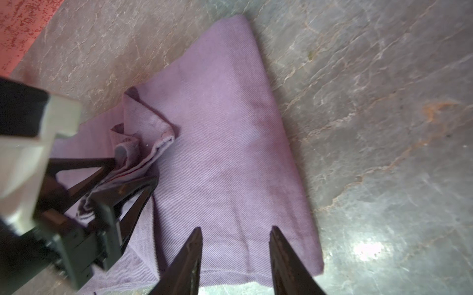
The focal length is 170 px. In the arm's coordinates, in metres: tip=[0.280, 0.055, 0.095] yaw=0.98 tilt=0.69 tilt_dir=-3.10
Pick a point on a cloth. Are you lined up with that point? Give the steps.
Cloth: pixel (229, 188)
Going straight down, the gripper lands at: (264, 205)
Gap right in the picture ~ -0.037 m
Gap up in the picture ~ 0.012 m
Picture right, in the arm's axes = (cos(yaw), sin(yaw)) = (cos(0.98), sin(0.98)) = (0.557, 0.830)
Picture up, in the arm's axes = (-sin(yaw), cos(yaw)) = (-0.830, 0.557)
Move = gap right * picture right + gap up * picture up = -0.037 * (0.557, 0.830) + 0.012 * (-0.830, 0.557) = (-0.031, -0.024) m
New position = tip + move = (0.280, 0.055) + (-0.031, -0.024) = (0.249, 0.031) m
Distance to move = sqrt((-0.031)**2 + (-0.024)**2) = 0.039 m
Lined up (within 0.02 m)? 0.039 >= 0.02, so no
